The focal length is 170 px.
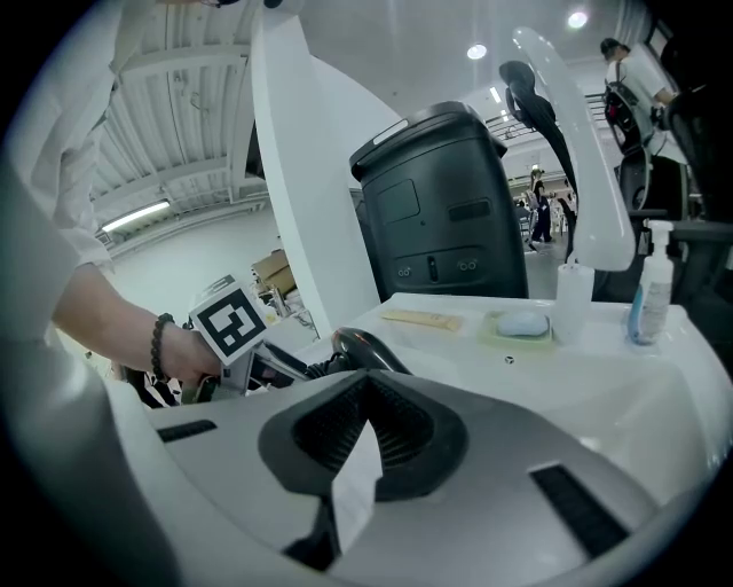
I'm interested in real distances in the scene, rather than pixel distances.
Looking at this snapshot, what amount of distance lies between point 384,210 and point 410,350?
51.0 centimetres

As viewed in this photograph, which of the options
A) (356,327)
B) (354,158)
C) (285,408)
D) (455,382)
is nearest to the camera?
(285,408)

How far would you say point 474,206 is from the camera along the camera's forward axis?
432mm

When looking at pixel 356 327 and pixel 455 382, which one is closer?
pixel 455 382

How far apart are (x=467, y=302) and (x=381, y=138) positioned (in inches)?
21.65

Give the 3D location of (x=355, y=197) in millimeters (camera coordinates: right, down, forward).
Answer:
(-60, -401, 712)

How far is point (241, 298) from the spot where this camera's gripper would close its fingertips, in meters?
0.138

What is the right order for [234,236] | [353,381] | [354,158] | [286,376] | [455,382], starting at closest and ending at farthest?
1. [353,381]
2. [286,376]
3. [455,382]
4. [354,158]
5. [234,236]

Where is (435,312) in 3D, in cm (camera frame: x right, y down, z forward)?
(15.5, 5.5, 38.7)

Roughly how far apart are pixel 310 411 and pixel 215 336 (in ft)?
0.463

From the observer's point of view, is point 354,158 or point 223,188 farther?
point 223,188

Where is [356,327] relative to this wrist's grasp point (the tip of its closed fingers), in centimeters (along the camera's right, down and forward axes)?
(-2.5, 4.7, 33.4)

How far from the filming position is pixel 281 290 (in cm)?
172.6

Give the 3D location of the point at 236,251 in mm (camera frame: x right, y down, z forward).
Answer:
(-3008, -841, 3325)

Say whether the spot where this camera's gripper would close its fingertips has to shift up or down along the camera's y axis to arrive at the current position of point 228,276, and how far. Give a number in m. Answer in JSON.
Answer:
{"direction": "up", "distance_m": 0.067}

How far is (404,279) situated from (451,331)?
369 mm

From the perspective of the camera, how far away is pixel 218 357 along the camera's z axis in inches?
5.22

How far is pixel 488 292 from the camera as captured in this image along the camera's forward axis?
0.479 m

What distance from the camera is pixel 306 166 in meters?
0.498

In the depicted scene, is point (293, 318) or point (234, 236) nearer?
point (293, 318)

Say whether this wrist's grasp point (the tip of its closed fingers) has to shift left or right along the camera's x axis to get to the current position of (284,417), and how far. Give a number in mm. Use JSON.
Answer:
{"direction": "left", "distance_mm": 27}

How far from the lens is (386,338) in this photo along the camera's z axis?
0.383 meters

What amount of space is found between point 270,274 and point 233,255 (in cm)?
263.5

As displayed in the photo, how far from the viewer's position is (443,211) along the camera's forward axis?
1.594 ft

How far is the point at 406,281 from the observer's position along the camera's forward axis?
66.8 cm

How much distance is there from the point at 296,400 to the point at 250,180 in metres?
3.706

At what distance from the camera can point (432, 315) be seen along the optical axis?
14.81 inches
